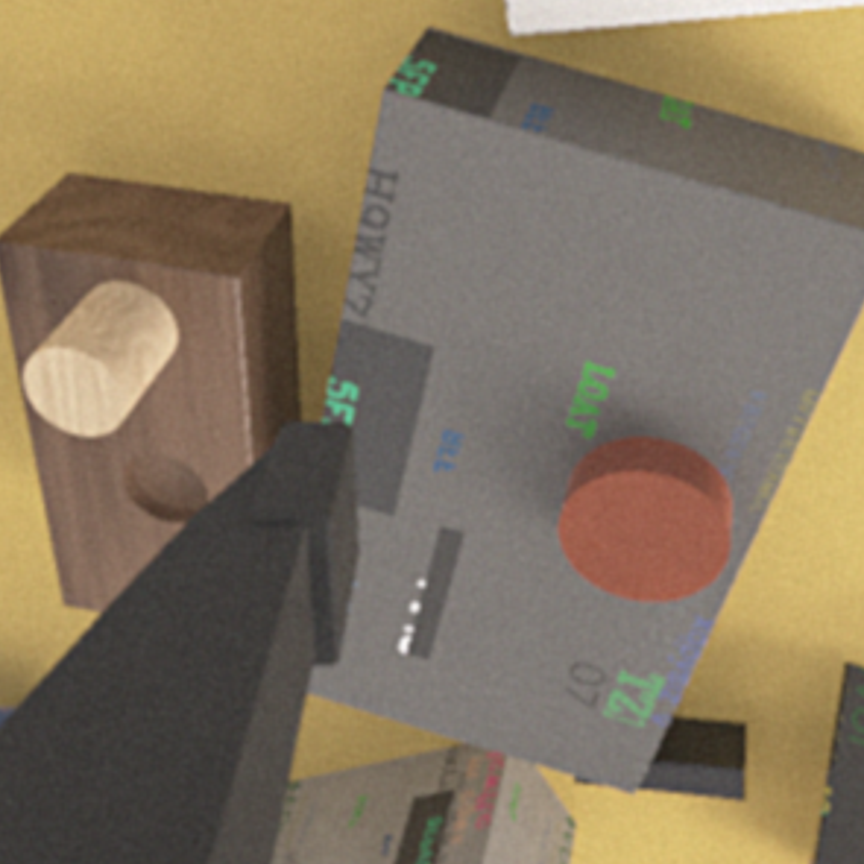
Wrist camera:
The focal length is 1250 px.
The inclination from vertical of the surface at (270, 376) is 0 deg.
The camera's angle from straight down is 40 deg.
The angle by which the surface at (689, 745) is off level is 90 deg.
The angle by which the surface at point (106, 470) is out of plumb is 89 deg.
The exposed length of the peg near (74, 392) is 3 cm.
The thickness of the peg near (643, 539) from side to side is 4 cm.
